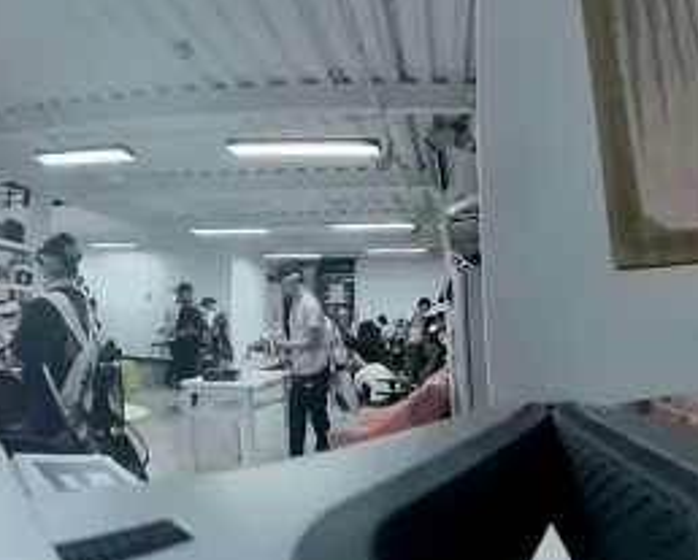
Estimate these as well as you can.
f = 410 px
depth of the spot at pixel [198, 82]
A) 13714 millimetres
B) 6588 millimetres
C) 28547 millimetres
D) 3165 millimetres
D
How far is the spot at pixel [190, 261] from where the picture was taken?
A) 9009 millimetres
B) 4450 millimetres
B
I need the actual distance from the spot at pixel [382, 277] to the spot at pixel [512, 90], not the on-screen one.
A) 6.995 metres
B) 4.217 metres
B
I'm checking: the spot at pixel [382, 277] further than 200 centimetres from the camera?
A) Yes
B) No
A
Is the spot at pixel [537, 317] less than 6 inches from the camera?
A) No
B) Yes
B
